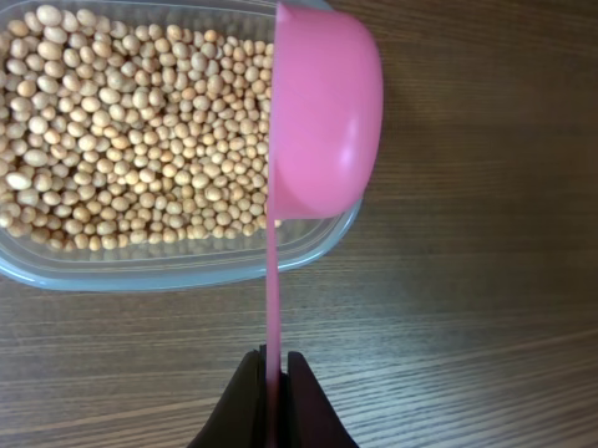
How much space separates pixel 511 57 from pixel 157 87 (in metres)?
0.244

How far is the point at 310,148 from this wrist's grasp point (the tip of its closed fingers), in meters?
0.060

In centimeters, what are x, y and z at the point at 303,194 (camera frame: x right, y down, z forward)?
(0.1, -0.9, 12.1)

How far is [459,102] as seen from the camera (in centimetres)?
27.8

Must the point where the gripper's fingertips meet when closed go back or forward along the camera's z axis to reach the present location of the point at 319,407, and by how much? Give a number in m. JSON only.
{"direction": "back", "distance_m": 0.028}

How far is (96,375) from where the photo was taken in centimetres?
22.6

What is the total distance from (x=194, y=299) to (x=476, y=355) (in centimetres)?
22.6

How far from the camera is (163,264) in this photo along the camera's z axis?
16.2 centimetres

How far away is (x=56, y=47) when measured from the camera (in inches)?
5.78

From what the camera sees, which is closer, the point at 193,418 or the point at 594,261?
the point at 193,418

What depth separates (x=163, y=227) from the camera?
0.185m

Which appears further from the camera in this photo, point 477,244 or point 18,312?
point 477,244

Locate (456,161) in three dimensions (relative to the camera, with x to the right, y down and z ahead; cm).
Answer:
(10.9, -4.4, 28.6)

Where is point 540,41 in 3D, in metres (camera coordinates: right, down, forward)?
(0.170, -0.129, 0.293)

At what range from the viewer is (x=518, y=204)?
1.021 feet

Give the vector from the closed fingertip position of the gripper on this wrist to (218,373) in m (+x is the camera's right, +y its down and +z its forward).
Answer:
(-0.045, 0.060, 0.158)

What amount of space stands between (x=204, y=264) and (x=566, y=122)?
297mm

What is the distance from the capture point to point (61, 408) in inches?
8.78

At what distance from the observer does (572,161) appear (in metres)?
0.322

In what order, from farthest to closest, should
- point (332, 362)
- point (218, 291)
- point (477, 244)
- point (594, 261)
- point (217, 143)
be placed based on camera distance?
point (594, 261) → point (477, 244) → point (332, 362) → point (218, 291) → point (217, 143)

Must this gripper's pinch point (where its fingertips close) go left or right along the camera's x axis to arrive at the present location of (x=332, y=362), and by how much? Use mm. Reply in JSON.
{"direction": "right", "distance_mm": 28}

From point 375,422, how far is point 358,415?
0.69 inches

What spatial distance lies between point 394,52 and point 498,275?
0.604 feet

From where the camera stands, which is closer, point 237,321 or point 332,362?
point 237,321

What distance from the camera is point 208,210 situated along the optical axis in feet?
0.633

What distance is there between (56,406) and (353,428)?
0.649ft

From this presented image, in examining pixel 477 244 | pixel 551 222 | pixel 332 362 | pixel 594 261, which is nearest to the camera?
pixel 332 362
